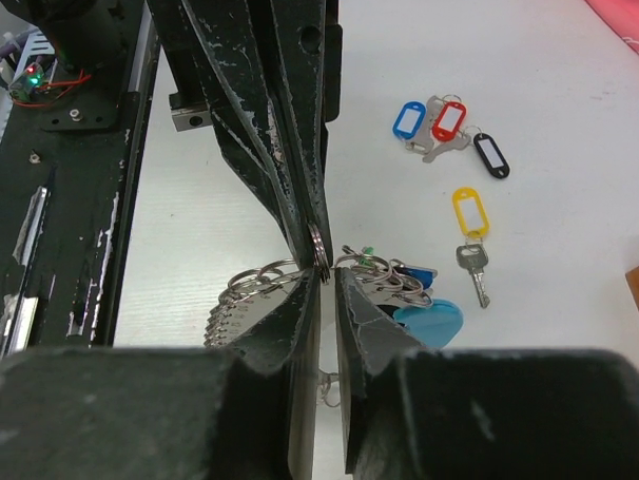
Should someone who says the red tag seen at (453,113) appears left of the gripper in the wrist camera view be corrected?
(A) no (B) yes
(B) yes
Drag the black tag seen at (491,155) horizontally toward the nearest side edge of the frame. Which of its sides is at the front, left or right?
(A) left (B) right
(B) right
If air were blown at the black tag seen at (491,155) from the outside inward toward the photo's middle, which way would the black tag seen at (491,155) be pushed, right or left?
(A) left (B) right
(A) left
Would telling the robot to swing its gripper leftward in the camera frame send it toward it or away from it, with respect to the blue tag seen at (411,116)?
(A) toward it (B) away from it
(B) away from it
